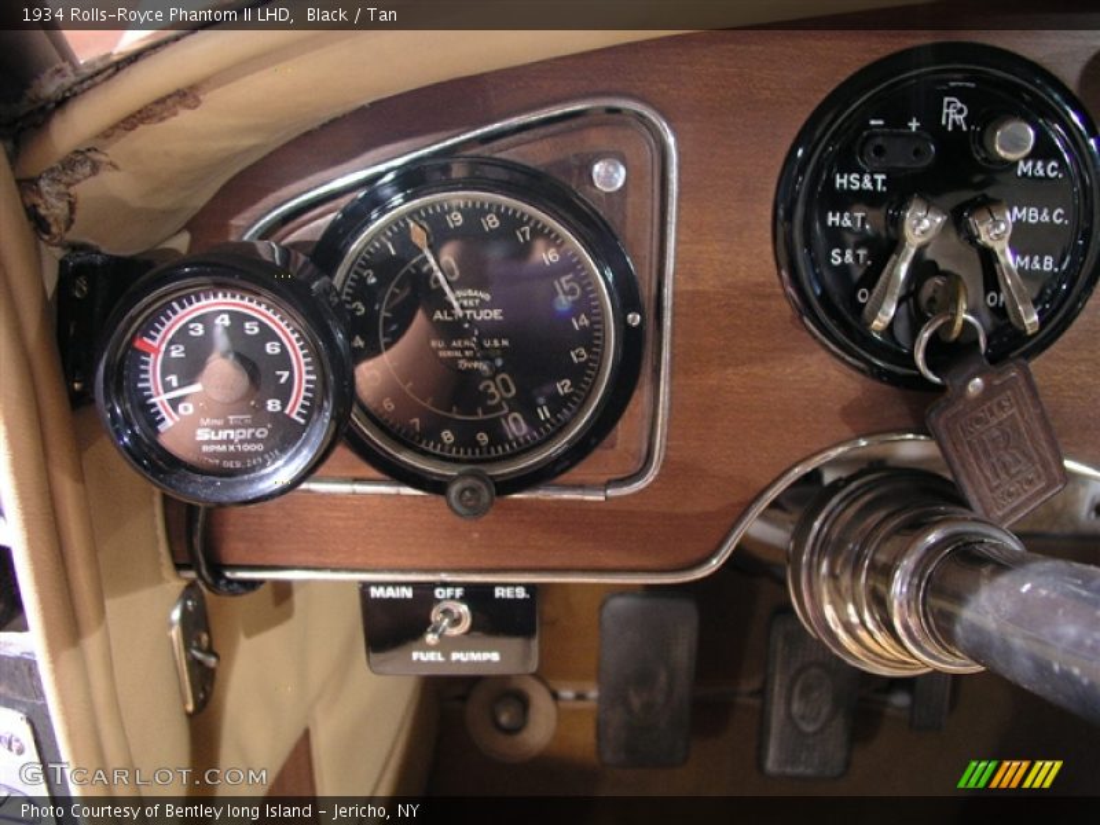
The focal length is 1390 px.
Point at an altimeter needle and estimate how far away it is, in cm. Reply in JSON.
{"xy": [433, 263], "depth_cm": 39.7}
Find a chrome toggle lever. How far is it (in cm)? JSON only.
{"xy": [902, 260], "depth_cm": 38.8}
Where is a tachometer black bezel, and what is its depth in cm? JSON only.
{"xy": [290, 300], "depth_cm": 35.4}
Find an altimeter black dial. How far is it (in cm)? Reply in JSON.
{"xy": [483, 322], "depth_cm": 40.4}
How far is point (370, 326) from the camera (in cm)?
40.4
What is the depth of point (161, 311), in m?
0.363
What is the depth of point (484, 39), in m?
0.361
